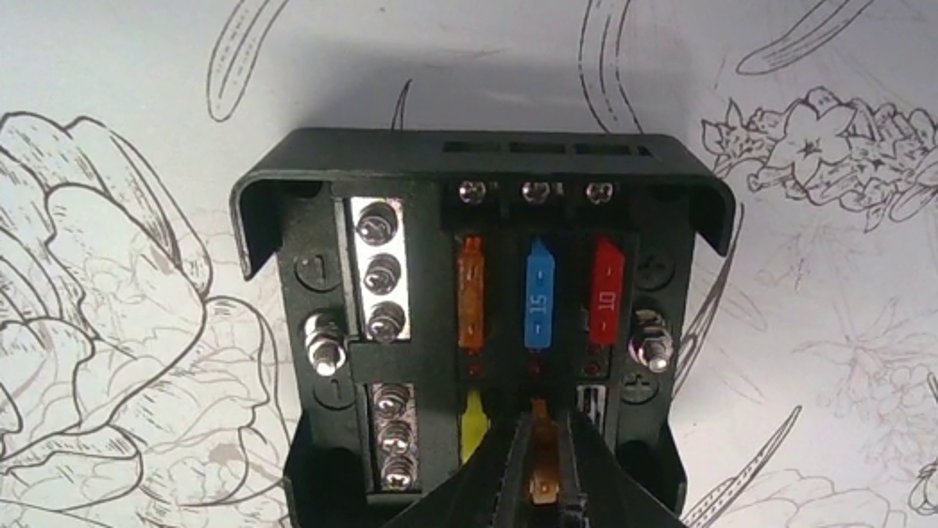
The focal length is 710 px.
> Suppose you drive the end effector forward by 30 millimeters. Would you still come up short of the tiny orange fuse seen at (471, 267)? Write 1 for yes and 0 for no.
0
> How much lateral travel brings the tool tip in line with the yellow fuse seen at (471, 425)? Tell me briefly.
Just about 11 millimeters to the left.
> I need to line up with the tiny orange fuse seen at (471, 267). How far sideways? Tell me briefly.
My estimate is 9 millimeters to the left.
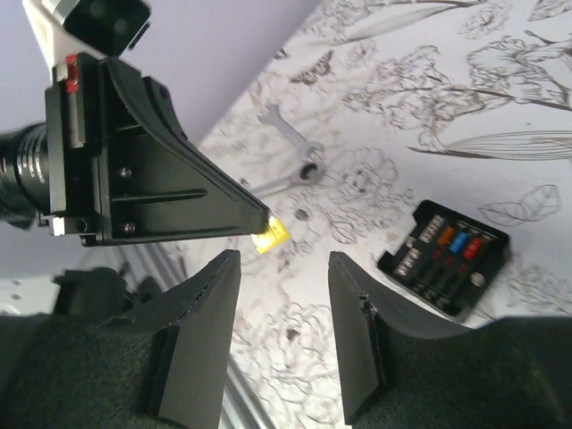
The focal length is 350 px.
> Suppose you drive the end effector forward by 60 millimeters. Would you still come up short of the fuse box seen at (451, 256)? Write 1 for yes and 0 for no.
1
> How much lateral travel brings the tool tip in line with the fuse box? Tell me briefly.
Just about 153 millimeters to the right.
